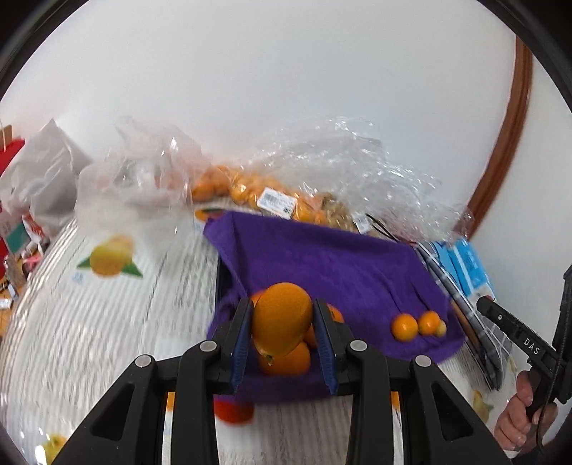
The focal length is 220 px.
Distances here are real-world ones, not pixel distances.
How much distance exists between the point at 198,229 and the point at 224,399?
21.4 cm

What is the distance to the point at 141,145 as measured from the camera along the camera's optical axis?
0.175 metres

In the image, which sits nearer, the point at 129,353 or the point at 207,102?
the point at 129,353

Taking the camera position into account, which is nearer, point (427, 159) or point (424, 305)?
point (424, 305)

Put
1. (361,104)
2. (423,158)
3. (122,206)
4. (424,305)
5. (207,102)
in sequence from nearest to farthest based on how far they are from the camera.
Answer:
(122,206) → (424,305) → (207,102) → (361,104) → (423,158)

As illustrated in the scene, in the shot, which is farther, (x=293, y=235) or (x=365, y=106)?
(x=365, y=106)

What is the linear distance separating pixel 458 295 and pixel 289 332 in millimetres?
341

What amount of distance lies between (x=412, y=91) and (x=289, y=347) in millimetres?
533

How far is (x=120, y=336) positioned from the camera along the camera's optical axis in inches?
5.64

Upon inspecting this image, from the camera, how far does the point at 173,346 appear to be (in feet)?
0.521

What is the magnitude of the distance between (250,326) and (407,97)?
522 mm

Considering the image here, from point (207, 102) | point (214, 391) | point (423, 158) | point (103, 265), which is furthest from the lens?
point (423, 158)

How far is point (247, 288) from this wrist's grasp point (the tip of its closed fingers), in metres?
0.105

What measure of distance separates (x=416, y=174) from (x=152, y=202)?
46.8 cm

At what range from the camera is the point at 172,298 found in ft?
0.635

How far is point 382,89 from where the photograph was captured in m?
0.328

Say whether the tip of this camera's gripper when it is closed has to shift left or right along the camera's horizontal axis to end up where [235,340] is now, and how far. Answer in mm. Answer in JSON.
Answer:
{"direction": "left", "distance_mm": 18}

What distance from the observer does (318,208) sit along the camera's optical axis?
36.8 cm

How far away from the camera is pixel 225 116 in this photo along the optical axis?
34.3cm

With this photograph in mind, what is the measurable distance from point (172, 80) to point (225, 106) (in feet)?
0.400

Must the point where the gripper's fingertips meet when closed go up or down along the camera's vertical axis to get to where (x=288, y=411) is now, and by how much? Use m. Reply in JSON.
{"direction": "down", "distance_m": 0.101}

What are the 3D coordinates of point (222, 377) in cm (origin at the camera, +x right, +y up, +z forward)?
(-2.1, -4.5, 6.5)

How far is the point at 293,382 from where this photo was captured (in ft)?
0.445

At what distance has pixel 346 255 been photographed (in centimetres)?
32.8

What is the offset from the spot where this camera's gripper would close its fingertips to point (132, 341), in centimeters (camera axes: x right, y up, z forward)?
(-13.0, -4.6, 1.5)

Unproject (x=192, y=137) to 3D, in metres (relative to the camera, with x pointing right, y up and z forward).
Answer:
(-0.170, 0.211, 0.355)

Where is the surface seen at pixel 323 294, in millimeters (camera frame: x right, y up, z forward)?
(49, -54, 255)
